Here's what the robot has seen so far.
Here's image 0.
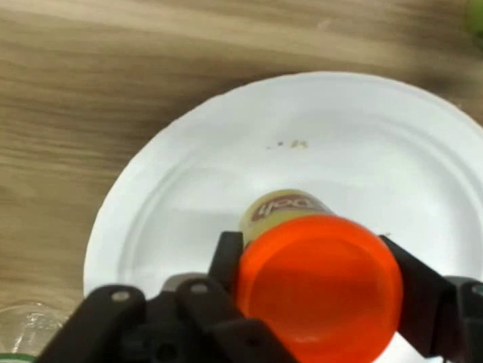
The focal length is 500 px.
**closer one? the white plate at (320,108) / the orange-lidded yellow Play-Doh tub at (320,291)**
orange-lidded yellow Play-Doh tub

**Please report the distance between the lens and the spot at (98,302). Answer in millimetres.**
114

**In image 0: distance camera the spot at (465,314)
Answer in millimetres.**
113

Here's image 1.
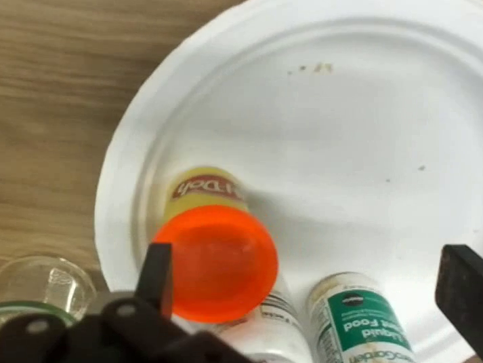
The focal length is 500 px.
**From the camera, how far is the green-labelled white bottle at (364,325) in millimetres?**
226

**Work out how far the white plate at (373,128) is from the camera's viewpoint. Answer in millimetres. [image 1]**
230

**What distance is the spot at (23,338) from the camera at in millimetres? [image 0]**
267

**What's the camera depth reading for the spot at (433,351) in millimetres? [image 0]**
108

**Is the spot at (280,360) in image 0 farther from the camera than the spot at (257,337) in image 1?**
No.

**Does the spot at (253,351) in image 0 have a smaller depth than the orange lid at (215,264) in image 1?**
Yes.

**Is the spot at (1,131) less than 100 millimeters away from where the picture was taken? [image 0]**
No.

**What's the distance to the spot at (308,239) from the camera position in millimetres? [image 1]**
253

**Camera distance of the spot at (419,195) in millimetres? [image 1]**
246

